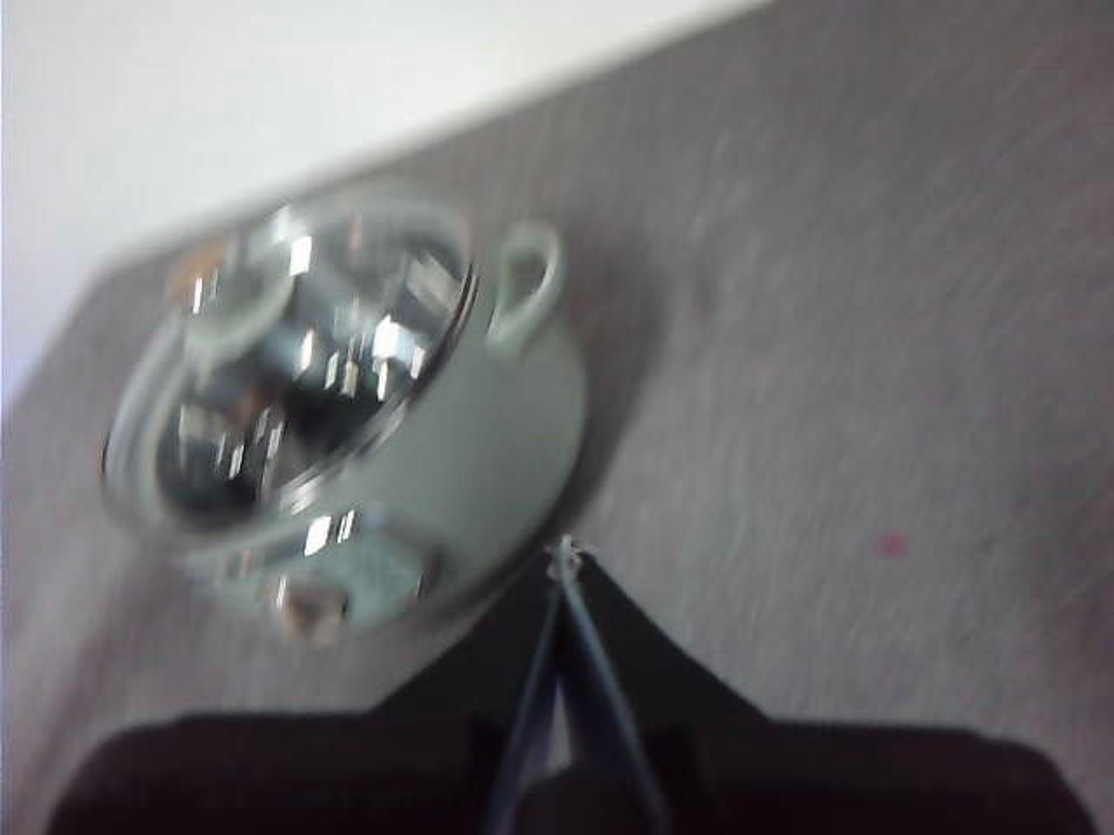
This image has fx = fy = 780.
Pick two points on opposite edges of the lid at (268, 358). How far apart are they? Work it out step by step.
Actual size: about 23.4 cm
Edge pixels: (110, 495), (444, 206)
Size in the image = sqrt((444 - 110)^2 + (495 - 206)^2) = 442 px
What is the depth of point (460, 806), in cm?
5.3
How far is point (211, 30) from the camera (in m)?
0.744
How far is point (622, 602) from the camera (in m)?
0.107
